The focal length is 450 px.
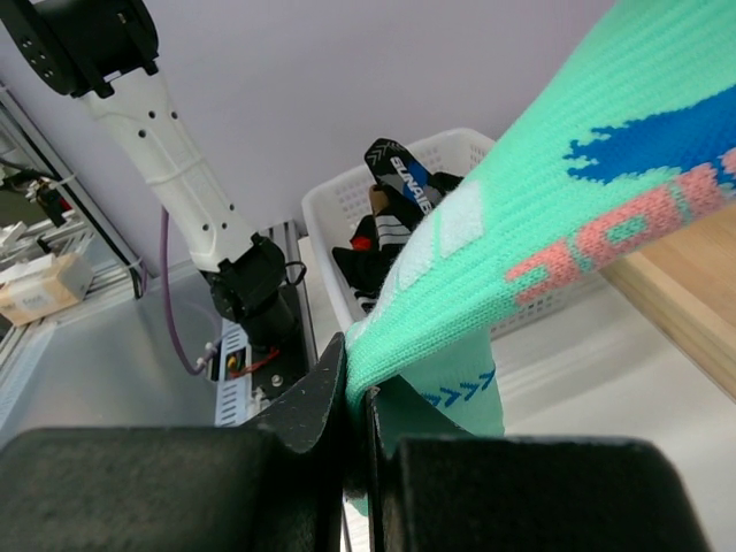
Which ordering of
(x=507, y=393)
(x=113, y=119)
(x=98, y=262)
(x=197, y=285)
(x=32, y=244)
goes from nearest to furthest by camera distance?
1. (x=113, y=119)
2. (x=507, y=393)
3. (x=197, y=285)
4. (x=98, y=262)
5. (x=32, y=244)

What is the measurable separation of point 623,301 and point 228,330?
1.626 feet

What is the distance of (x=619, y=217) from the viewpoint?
0.256ft

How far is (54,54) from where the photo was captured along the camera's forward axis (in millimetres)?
335

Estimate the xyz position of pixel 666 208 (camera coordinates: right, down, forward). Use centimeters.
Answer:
(5.0, -1.2, 7.5)

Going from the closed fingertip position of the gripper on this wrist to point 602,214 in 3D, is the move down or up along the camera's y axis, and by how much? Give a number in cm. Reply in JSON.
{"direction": "up", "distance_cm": 3.2}

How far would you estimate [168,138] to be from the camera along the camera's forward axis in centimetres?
39.8

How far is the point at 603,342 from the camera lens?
431mm

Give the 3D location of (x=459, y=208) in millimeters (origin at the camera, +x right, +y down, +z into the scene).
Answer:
(21, -16, 104)

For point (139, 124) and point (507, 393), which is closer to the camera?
point (139, 124)

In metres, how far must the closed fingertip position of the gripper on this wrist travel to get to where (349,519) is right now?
0.297

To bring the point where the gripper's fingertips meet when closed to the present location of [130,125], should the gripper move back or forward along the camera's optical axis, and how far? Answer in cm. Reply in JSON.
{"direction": "forward", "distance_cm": 22.9}

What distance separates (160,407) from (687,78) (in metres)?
0.613

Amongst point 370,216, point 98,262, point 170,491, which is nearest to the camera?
point 170,491

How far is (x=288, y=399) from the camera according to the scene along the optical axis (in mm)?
90

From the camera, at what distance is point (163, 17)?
62.9 centimetres

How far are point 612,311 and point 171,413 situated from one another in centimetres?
51.5

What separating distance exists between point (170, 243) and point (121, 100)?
0.485 meters

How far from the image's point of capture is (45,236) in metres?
1.129

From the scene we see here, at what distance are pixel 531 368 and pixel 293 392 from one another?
0.388 m

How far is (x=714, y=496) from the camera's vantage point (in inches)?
12.21

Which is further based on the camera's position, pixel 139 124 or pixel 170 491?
pixel 139 124

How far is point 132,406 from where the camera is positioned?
58.1cm

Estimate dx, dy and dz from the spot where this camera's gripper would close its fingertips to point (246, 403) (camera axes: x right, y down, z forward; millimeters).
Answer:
(-136, 121, 367)

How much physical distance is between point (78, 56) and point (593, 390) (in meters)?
0.506

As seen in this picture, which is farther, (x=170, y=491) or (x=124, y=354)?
(x=124, y=354)

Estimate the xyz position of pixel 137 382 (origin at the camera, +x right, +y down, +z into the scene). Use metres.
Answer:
(-0.318, 0.141, 0.617)
